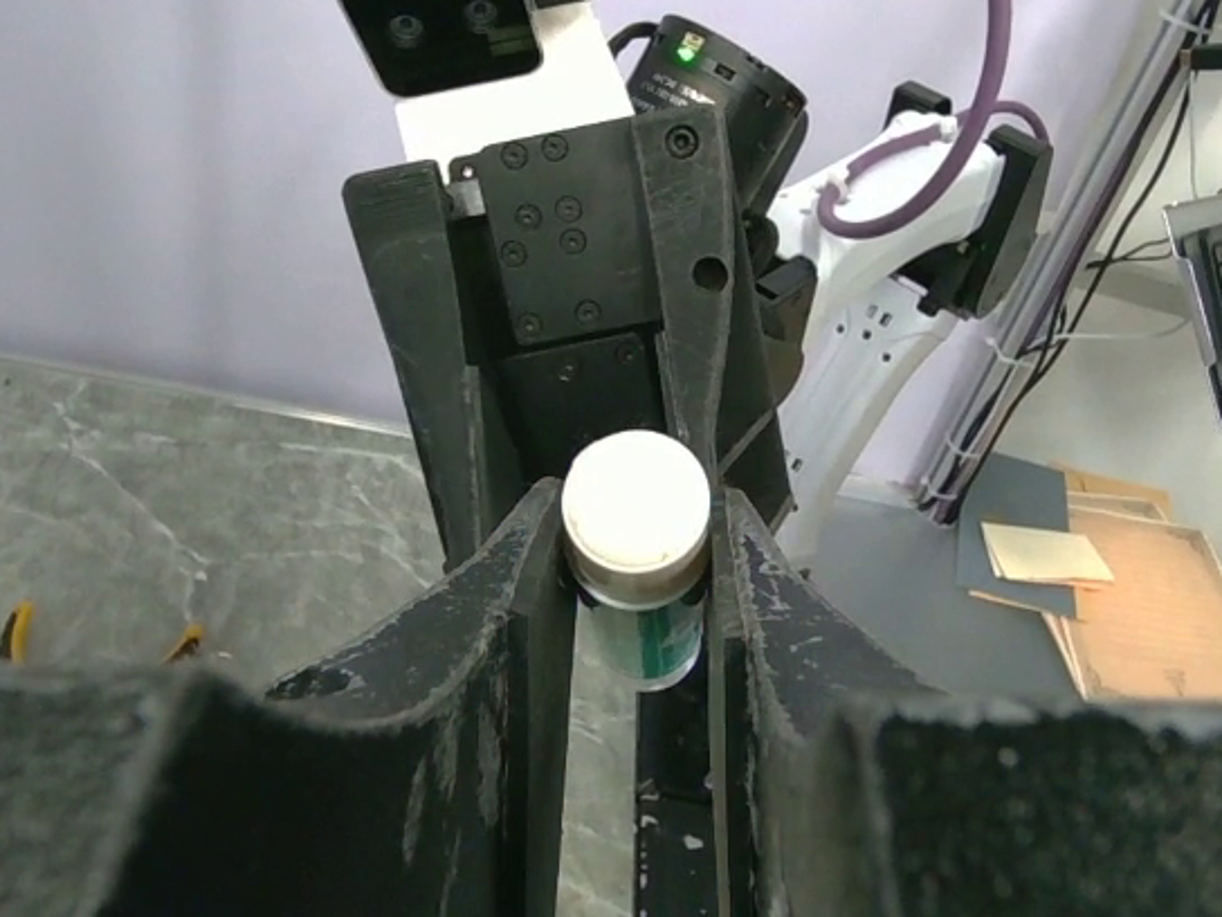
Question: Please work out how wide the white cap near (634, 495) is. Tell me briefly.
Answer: I'd put it at 0.7 inches.

